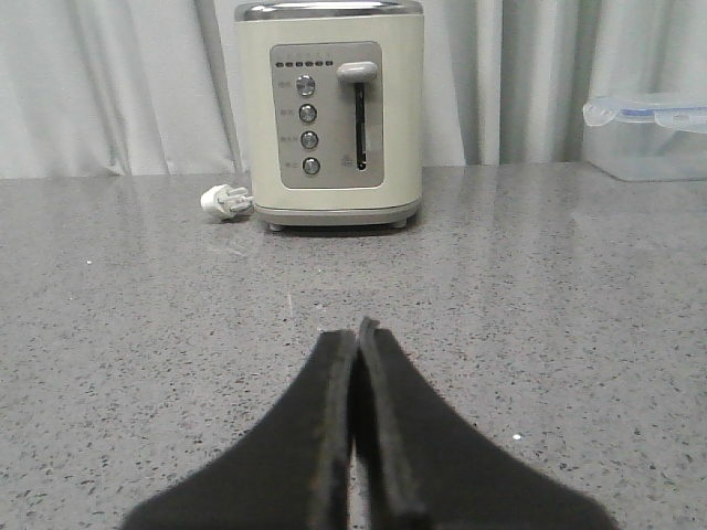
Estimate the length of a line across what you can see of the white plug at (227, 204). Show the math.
True size ≈ 3.2 cm
Endpoints: (227, 184), (227, 219)
Size in pixels = 219 − 184 = 35 px
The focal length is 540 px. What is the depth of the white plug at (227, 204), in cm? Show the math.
Distance from the camera = focal length × true size / size in pixels = 540 × 3.2 / 35 = 49.4 cm
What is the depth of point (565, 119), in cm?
69.5
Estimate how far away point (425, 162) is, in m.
0.691
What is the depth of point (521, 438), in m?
0.227
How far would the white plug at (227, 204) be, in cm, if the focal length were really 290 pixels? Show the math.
Distance from the camera = focal length × true size / size in pixels = 290 × 3.2 / 35 = 26.5 cm
